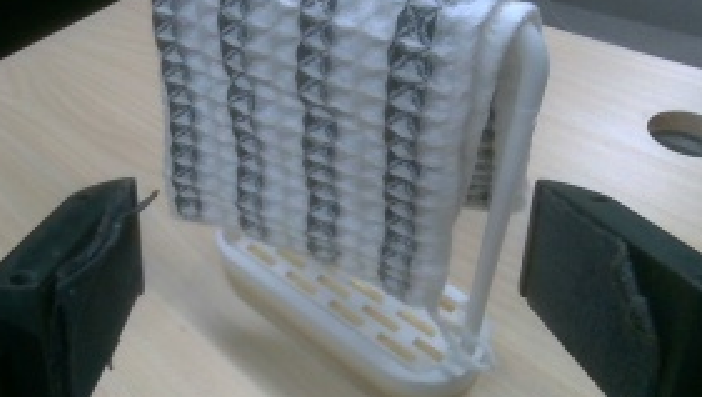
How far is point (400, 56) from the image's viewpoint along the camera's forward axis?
0.16 m

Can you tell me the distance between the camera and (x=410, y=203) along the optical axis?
19.7 centimetres

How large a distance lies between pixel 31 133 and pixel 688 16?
70.84 inches

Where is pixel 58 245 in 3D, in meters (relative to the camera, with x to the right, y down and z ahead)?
(-0.039, 0.006, 0.068)

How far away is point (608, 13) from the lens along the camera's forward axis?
168.3cm

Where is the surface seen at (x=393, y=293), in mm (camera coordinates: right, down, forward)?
(17, 41, 242)

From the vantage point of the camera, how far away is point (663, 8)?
1691mm

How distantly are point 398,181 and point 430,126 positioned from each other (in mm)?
32

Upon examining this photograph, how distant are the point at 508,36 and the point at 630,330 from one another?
0.300ft

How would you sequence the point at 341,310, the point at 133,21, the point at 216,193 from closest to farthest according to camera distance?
the point at 216,193 < the point at 341,310 < the point at 133,21

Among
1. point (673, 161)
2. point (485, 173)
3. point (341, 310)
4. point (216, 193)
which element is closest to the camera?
point (485, 173)

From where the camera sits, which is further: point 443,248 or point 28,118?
point 28,118

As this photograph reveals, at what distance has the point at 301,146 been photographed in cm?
20.7

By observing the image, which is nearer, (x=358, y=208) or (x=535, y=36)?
(x=535, y=36)

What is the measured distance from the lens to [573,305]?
0.09m

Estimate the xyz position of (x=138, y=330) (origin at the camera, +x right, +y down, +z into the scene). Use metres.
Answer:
(-0.120, 0.075, 0.297)

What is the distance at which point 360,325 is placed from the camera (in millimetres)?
286

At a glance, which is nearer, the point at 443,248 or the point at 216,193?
the point at 443,248

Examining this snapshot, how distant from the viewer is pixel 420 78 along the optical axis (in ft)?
0.52

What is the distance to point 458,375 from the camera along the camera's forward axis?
25.5 centimetres

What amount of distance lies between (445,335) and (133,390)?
6.31 inches

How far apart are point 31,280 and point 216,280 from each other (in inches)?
10.46
